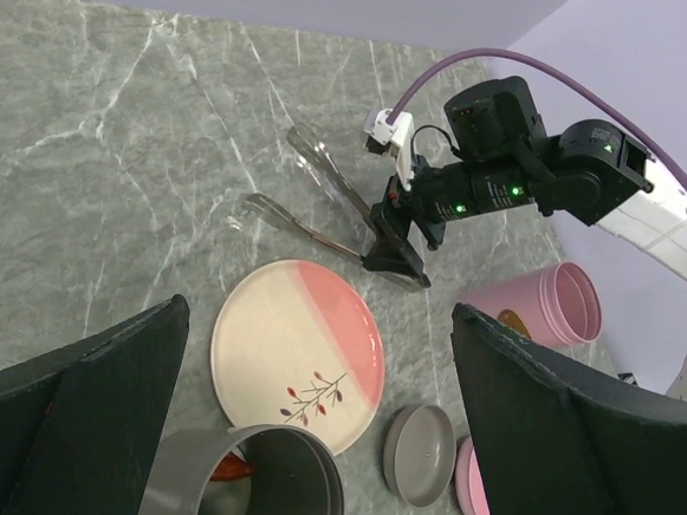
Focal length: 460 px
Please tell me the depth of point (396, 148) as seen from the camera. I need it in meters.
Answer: Estimated at 0.449 m.
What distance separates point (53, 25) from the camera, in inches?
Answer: I'd estimate 17.7 in.
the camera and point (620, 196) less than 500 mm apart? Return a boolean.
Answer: true
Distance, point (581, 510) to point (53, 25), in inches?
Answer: ~22.3 in
